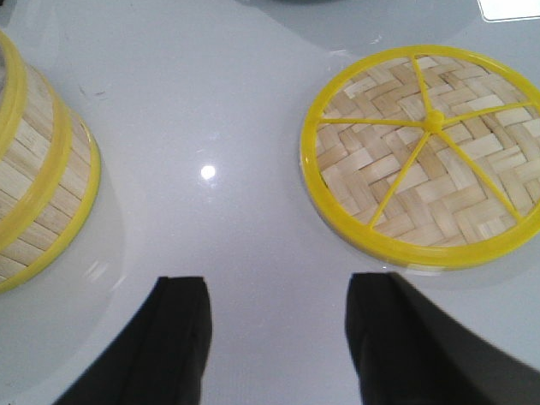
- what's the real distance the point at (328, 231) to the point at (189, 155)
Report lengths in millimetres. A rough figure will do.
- 156 millimetres
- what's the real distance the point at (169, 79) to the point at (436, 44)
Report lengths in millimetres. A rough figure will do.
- 284 millimetres
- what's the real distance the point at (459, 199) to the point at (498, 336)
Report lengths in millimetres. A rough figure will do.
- 104 millimetres
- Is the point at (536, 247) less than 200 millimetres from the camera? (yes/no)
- no
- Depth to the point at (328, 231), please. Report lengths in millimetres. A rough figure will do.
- 365 millimetres
